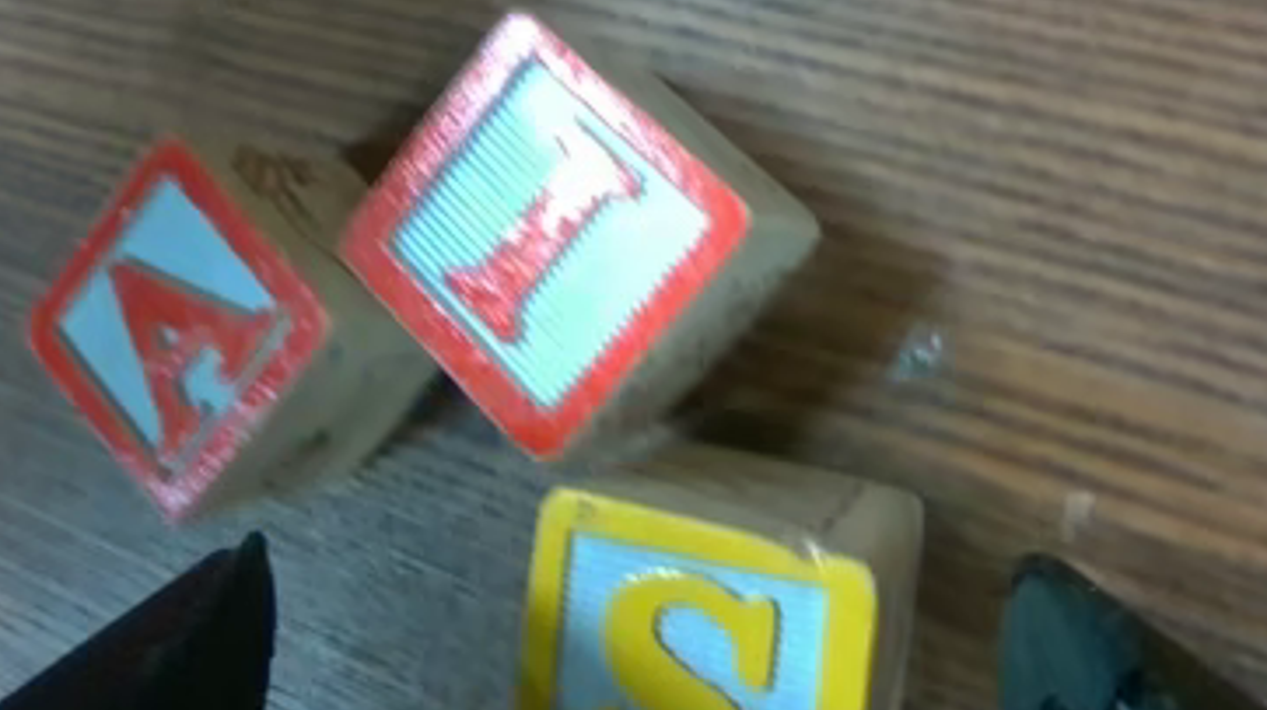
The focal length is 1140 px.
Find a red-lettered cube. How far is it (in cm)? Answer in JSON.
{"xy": [222, 351], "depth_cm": 11.2}
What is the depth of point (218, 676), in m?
0.083
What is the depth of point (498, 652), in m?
0.132
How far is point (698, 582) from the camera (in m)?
0.093
